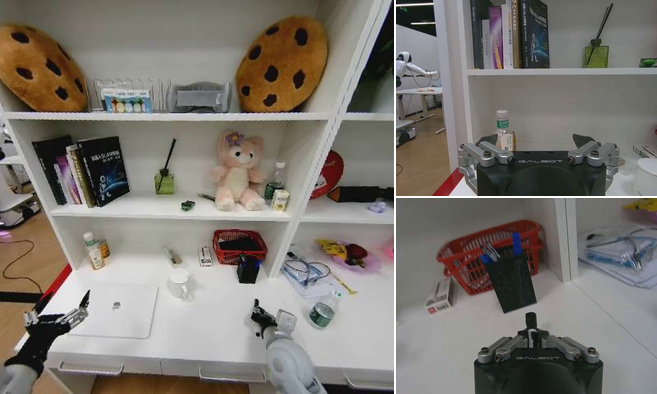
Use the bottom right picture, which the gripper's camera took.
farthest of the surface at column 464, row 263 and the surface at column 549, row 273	The surface at column 549, row 273
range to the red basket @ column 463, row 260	341 mm
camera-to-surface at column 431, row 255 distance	481 mm
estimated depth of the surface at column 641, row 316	242 mm
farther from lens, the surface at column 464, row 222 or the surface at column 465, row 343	The surface at column 464, row 222
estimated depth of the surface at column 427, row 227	443 mm
